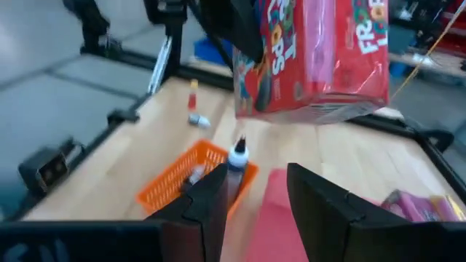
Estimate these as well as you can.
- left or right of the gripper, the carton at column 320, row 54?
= right
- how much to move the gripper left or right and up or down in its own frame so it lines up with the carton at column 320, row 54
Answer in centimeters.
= right 2.9, then up 5.1
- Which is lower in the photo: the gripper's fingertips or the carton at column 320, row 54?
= the gripper's fingertips
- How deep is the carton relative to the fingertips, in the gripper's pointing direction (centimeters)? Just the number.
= 1.7
